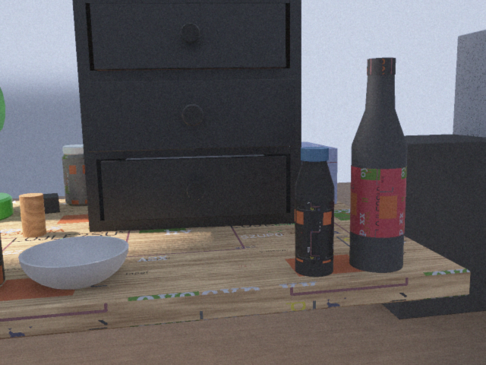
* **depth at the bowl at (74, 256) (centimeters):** 55.1
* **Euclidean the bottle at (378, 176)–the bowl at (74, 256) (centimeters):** 35.7
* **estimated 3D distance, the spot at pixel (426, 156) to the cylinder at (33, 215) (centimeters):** 164.7
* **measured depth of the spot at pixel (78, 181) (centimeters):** 88.6
